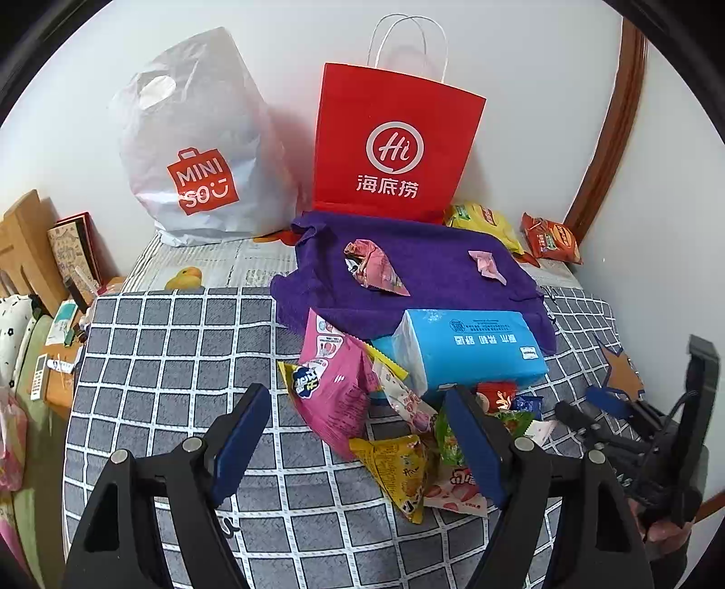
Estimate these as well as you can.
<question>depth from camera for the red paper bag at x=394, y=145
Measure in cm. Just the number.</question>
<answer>34.6</answer>
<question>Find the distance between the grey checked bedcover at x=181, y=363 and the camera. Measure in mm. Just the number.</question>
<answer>248</answer>
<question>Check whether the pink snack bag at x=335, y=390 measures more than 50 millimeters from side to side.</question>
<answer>Yes</answer>
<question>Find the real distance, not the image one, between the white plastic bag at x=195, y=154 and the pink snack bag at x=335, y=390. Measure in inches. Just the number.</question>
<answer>12.9</answer>
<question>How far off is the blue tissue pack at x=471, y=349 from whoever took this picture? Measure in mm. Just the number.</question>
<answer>246</answer>
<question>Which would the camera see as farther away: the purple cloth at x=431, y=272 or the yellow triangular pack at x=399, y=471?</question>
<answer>purple cloth</answer>
